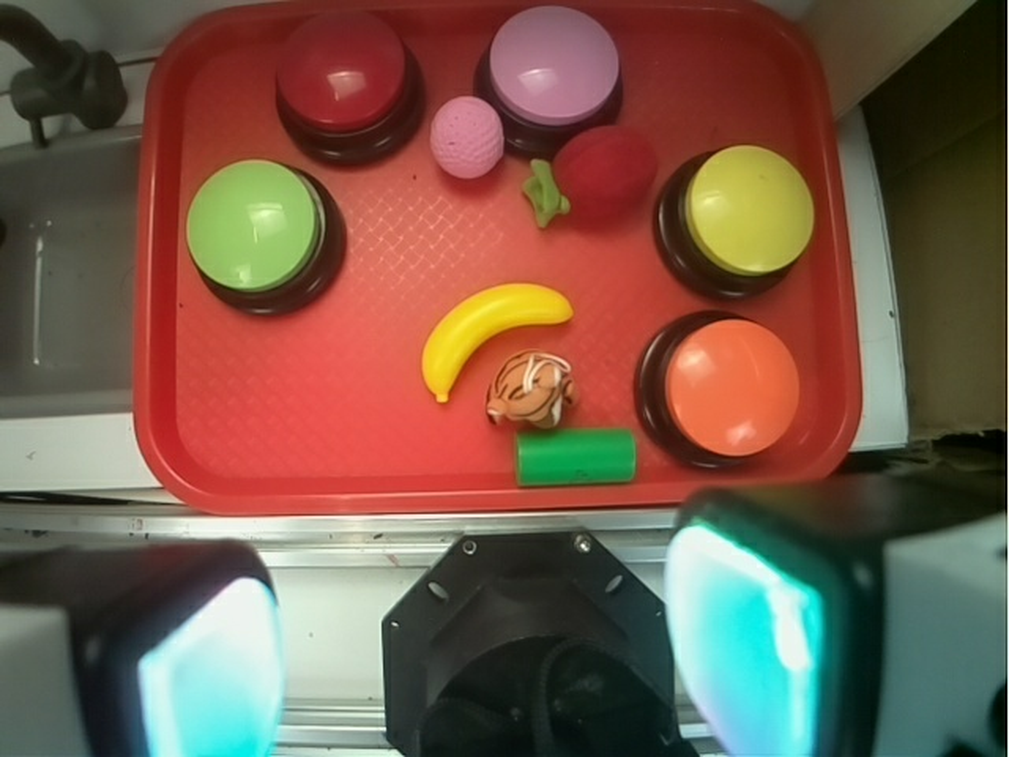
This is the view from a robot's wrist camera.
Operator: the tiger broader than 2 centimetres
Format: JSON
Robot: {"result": true}
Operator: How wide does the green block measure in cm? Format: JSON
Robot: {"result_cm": 2.9}
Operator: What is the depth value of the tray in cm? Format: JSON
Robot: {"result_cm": 28.9}
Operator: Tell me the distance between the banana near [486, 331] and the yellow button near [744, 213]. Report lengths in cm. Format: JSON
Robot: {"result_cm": 14.7}
